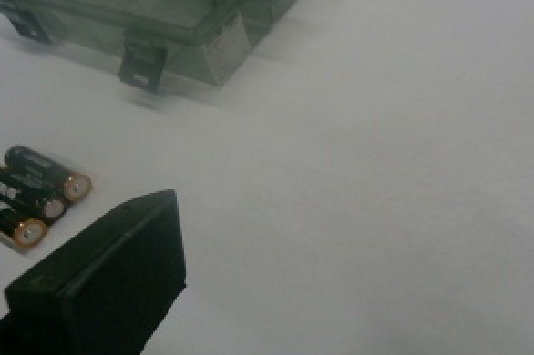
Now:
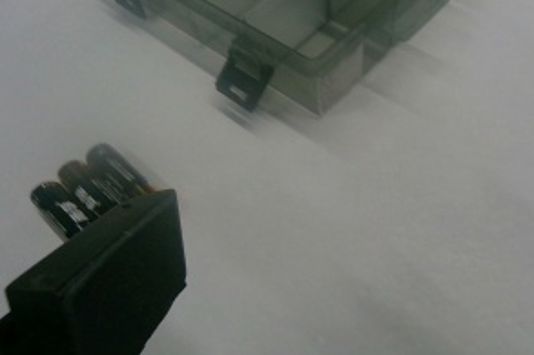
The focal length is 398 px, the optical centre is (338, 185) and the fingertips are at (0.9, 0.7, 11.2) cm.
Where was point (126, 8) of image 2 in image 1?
[31, 38]
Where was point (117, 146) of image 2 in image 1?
[32, 145]
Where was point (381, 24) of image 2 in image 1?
out of view
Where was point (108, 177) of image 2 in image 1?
[27, 169]
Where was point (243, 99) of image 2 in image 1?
[145, 83]
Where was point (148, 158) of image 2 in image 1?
[62, 150]
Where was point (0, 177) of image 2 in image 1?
out of view
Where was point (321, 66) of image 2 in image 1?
[202, 34]
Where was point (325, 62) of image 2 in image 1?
[205, 31]
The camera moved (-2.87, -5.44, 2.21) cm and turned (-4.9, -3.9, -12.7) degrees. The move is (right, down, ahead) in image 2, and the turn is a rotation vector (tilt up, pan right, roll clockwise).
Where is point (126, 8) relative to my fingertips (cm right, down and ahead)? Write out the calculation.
In image 1: (31, 38)
Lens distortion: small
Corrected for the turn = (31, 38) rotated by (4.9, 3.9, 12.7) degrees = (103, -56)
Shift in y = -56 − 8 = -64 px
Pixels from centre = -56 − 185 = -241 px
Depth = (focal length × move down − pixels from centre × move ahead) / shift = (398 × (-5.44) − (-241) × 2.21) / (-64) = (-2165.12 − (-532.61)) / (-64) = -1632.51 / (-64) = 25.5 cm
Right of the camera ≈ -13.7 cm
Down from the camera ≈ -11.5 cm
From the fingertips = (right, down, depth) − fingertips = (-13.7, -11.5, 25.5) − (0.9, 0.7, 11.2) = (-14.6, -12.2, 14.3) cm
If I closed now, would that point be between the fingertips? no
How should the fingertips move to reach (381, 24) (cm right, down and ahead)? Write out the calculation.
In image 1: out of view, so can't triangulate
Depth by eye ≈ 19.7 cm
Right of the camera = (x − centre x) × depth / focal length = (381 − 338) × 19.7 / 398 = 2.1 cm
Down from the camera = (y − centre y) × depth / focal length = (24 − 185) × 19.7 / 398 = -8.0 cm
From the fingertips = (right, down, depth) − fingertips = (2.1, -8.0, 19.7) − (0.9, 0.7, 11.2) = (1.2, -8.7, 8.5) cm
If I closed now, would that point be between the fingertips? no
